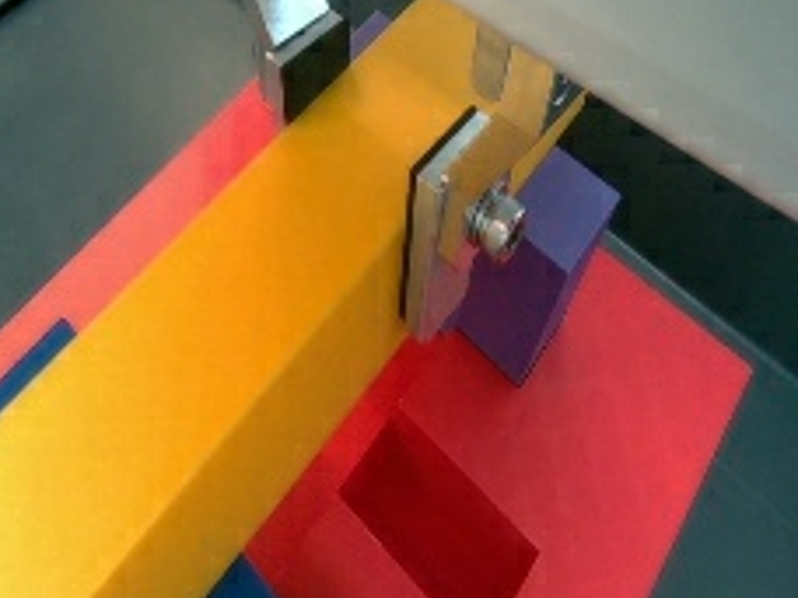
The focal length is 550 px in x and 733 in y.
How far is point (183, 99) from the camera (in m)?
0.34
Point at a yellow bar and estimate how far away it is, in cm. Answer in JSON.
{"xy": [50, 568], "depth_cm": 8.6}
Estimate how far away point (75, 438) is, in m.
0.10
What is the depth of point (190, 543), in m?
0.10
